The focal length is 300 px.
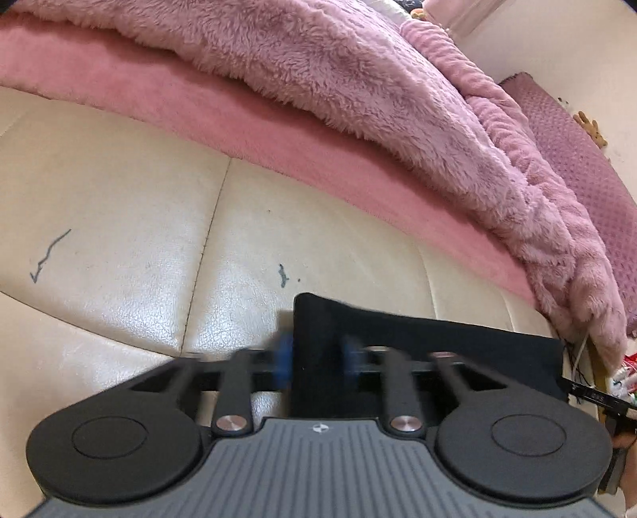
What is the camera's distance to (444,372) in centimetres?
8.2

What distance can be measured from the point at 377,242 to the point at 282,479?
232mm

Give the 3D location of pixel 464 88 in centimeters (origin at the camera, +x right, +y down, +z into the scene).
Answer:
(64.5, -78.1, 101.9)

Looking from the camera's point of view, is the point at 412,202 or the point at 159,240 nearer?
the point at 159,240

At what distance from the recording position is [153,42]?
17.6 centimetres

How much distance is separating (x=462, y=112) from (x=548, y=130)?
1.691 m

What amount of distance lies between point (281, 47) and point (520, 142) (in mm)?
815

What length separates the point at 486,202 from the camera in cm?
35.4

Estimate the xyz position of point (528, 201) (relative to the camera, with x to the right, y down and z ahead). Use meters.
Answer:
(0.359, -0.109, 0.404)

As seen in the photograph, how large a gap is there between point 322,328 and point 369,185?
17.8 centimetres

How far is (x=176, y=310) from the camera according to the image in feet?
0.467

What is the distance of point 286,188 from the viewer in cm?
23.1

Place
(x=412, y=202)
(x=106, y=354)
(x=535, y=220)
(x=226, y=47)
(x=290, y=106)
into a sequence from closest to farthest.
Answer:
(x=106, y=354) → (x=226, y=47) → (x=290, y=106) → (x=412, y=202) → (x=535, y=220)

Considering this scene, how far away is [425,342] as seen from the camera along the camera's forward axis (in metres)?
0.200

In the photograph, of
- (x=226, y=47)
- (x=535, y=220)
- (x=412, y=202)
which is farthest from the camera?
(x=535, y=220)

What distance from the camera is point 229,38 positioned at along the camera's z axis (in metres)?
0.190

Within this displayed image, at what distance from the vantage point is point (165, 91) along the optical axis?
0.644 ft

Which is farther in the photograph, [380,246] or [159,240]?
[380,246]

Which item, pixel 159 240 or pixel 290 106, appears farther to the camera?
pixel 290 106

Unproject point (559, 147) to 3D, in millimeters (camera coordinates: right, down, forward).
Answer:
(1453, -709, 1230)

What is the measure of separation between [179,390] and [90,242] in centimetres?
11.8

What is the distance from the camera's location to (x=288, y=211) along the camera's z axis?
0.724 feet

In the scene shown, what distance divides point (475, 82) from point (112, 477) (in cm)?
144.5
